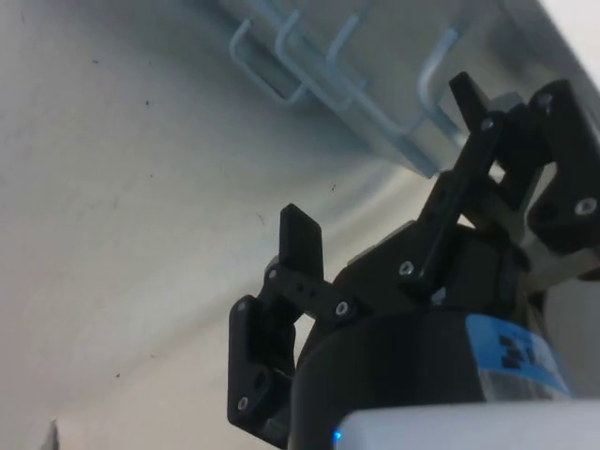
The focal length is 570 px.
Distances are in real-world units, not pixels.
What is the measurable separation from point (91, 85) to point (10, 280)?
17.0 cm

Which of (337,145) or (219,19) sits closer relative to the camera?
(219,19)

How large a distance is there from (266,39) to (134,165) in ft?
0.482

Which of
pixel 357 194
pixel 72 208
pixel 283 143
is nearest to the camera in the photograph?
pixel 72 208

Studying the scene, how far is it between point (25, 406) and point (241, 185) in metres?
0.272

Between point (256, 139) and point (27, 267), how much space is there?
21.6 centimetres

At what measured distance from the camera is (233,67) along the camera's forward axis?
47.0 centimetres

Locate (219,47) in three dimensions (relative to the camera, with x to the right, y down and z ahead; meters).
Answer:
(-0.066, -0.151, 0.460)

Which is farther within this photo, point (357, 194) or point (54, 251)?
point (357, 194)

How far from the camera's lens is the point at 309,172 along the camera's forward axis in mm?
531

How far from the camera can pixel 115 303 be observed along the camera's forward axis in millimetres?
505

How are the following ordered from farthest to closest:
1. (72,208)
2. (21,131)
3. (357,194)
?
(357,194)
(72,208)
(21,131)

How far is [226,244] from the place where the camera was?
52.5cm

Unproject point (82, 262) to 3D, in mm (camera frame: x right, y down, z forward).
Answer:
(-184, 23, 481)

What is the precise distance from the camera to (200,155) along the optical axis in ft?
1.595

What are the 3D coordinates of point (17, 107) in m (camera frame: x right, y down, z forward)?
(-0.209, -0.094, 0.422)

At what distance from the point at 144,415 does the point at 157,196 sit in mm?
222

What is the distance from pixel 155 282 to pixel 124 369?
9.0cm

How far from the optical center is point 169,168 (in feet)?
1.574

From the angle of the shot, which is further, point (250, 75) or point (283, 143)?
point (283, 143)

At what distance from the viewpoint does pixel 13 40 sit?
406mm

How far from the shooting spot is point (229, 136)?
490mm

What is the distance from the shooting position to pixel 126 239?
48.8cm
